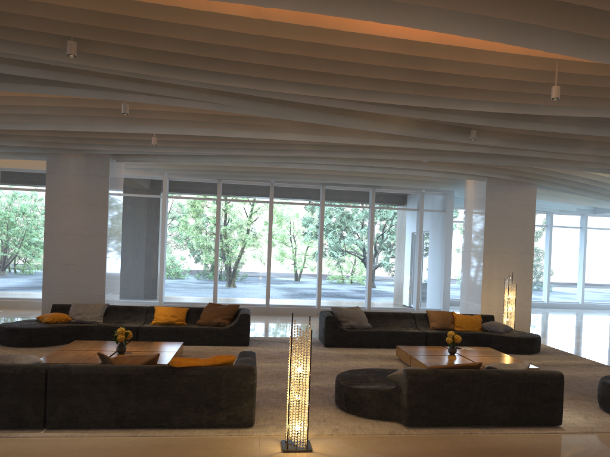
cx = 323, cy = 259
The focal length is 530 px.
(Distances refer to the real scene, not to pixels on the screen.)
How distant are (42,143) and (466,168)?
8373 mm

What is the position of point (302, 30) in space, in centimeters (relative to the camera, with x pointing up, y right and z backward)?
(230, -21, -530)

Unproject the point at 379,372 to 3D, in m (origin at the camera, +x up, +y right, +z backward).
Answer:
(-1.33, 0.66, -6.22)

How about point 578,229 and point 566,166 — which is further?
point 578,229

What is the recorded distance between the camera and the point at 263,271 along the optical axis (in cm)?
1422

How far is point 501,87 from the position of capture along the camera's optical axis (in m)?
6.09

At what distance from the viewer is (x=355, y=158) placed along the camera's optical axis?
34.7ft

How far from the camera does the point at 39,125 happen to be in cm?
848

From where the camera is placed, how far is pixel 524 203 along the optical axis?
12.4 metres

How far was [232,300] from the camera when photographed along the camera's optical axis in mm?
14123

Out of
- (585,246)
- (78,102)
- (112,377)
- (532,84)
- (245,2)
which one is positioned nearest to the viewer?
(245,2)

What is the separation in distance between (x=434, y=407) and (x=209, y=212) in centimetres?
1008

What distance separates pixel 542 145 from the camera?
8.44m

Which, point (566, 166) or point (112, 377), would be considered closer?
point (112, 377)

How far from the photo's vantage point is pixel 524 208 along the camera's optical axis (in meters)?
12.4

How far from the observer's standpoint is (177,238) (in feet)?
45.6

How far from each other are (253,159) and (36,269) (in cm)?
689

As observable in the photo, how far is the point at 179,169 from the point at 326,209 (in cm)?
399

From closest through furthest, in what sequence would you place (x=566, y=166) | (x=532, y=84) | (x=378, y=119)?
(x=532, y=84) < (x=378, y=119) < (x=566, y=166)

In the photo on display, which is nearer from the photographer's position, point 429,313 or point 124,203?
point 429,313

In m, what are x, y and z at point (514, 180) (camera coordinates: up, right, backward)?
(1.83, 4.47, -12.31)

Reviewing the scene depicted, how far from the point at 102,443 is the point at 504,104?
5682 millimetres

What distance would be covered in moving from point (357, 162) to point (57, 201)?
6.27 m
